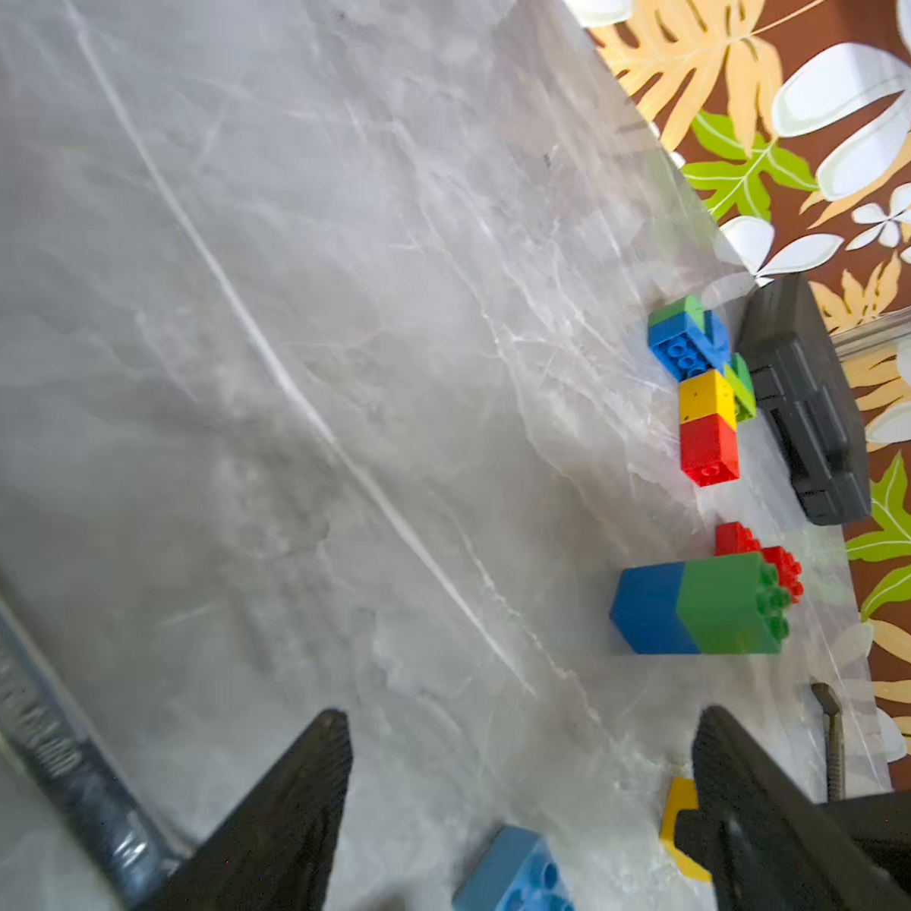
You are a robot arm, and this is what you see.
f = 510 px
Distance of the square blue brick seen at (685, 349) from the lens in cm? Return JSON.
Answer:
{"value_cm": 39.0}
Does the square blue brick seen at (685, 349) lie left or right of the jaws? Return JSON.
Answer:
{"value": "right"}
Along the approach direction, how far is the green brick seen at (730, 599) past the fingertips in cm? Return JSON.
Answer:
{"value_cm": 12.0}
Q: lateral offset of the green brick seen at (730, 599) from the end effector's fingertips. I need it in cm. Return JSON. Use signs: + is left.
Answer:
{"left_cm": -9.7}
